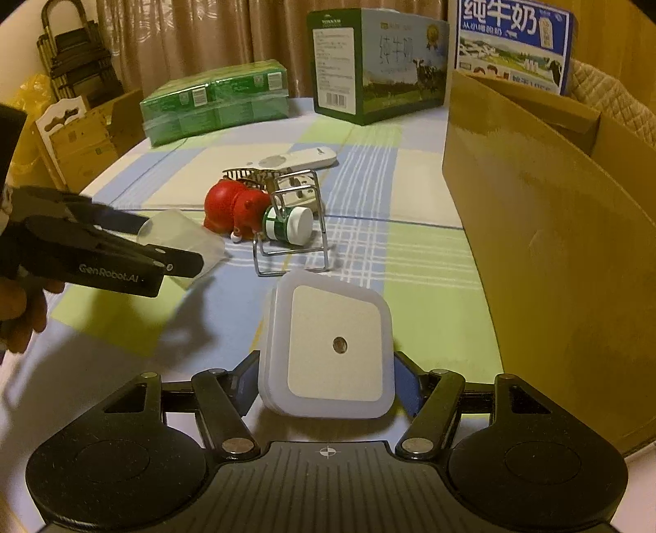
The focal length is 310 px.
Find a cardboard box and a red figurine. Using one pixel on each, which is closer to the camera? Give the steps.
Cardboard box: at (379, 63), depth ≈ 38.5 cm
Red figurine: at (235, 208), depth ≈ 24.2 cm
Compare the depths: 24.2 < 38.5
Closer to the camera: red figurine
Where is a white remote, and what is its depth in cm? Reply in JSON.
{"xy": [313, 158], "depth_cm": 33.5}
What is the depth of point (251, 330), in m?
0.193
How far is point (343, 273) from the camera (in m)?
0.226
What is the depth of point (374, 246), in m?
0.245
